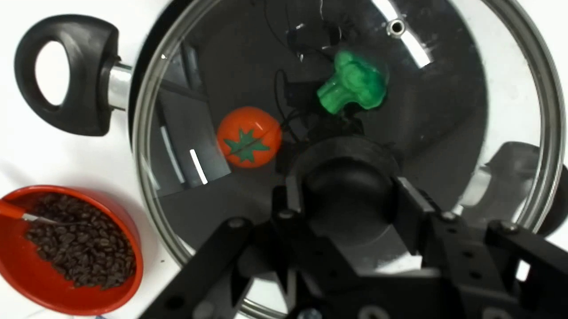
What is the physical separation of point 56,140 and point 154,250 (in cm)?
16.4

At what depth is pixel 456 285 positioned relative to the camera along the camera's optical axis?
84 millimetres

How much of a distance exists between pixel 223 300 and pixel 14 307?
50.9 centimetres

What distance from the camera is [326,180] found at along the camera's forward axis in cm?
15.7

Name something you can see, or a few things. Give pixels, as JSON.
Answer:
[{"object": "broccoli", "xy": [355, 84]}]

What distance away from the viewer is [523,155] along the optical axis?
0.732 feet

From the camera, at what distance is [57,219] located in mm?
363

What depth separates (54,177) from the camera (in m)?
0.366

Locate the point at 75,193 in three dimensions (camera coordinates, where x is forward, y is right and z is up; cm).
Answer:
(31.2, -20.0, -3.2)

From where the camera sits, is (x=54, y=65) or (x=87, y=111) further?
(x=54, y=65)

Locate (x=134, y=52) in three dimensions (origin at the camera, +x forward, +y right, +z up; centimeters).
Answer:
(30.8, -14.2, 10.2)

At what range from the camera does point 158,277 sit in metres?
0.415

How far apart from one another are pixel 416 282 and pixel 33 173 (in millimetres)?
419

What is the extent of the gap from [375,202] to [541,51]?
0.469ft

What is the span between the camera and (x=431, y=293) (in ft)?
0.296

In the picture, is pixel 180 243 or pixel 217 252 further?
pixel 180 243

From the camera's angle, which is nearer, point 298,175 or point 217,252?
point 217,252

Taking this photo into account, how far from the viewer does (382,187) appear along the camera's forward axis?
0.155 metres
